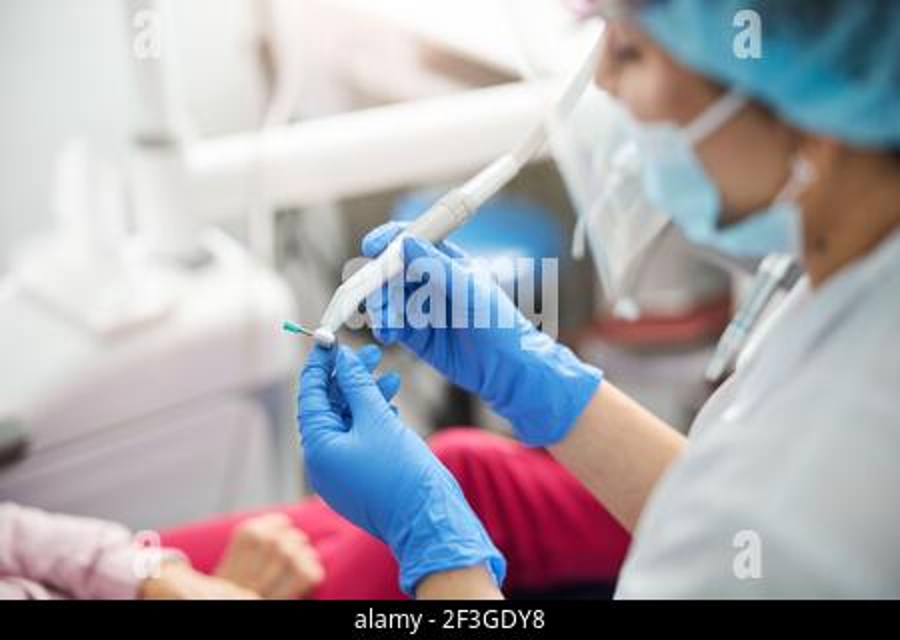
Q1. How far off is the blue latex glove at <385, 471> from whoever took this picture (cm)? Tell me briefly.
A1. The blue latex glove at <385, 471> sits about 105.2 cm away.

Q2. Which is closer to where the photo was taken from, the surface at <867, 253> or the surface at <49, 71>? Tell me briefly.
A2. That's the surface at <867, 253>.

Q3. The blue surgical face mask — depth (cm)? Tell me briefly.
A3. Depth: 100.0 cm.

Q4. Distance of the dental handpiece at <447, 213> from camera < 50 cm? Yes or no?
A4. no

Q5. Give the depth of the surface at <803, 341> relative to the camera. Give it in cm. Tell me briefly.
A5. Maybe 98.4 cm.

